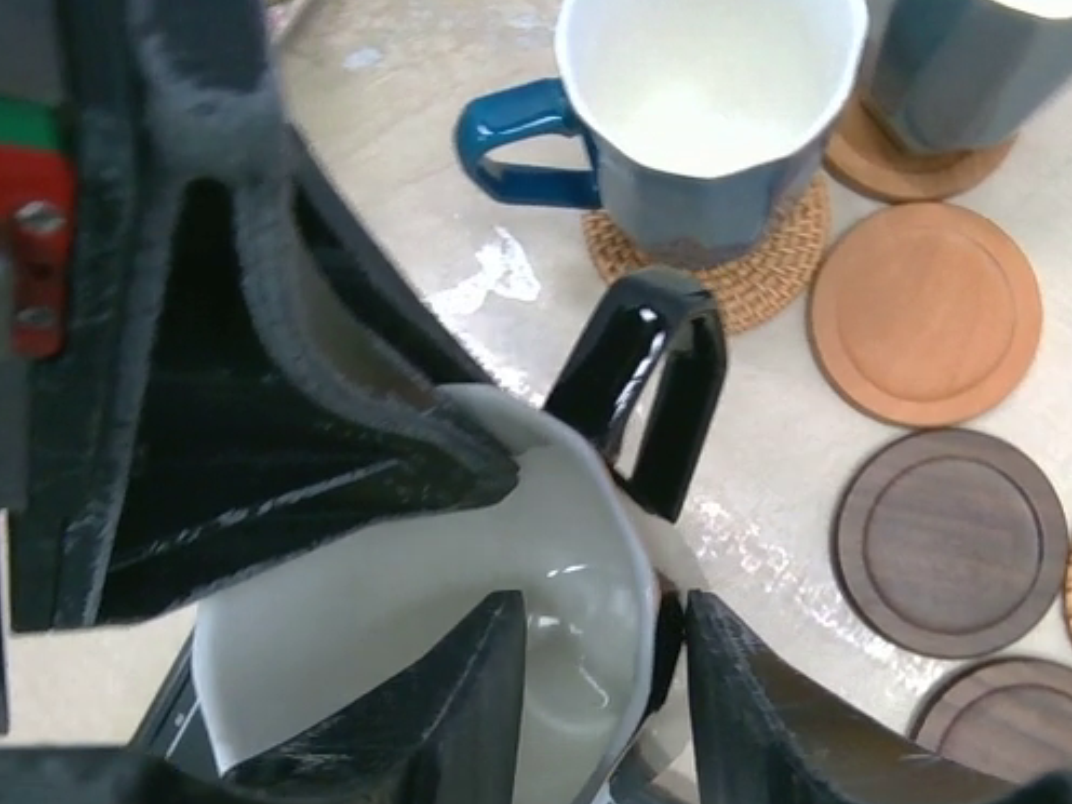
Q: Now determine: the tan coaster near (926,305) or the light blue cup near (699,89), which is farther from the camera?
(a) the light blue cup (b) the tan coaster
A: b
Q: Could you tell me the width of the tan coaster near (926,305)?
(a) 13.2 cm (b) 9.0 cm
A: b
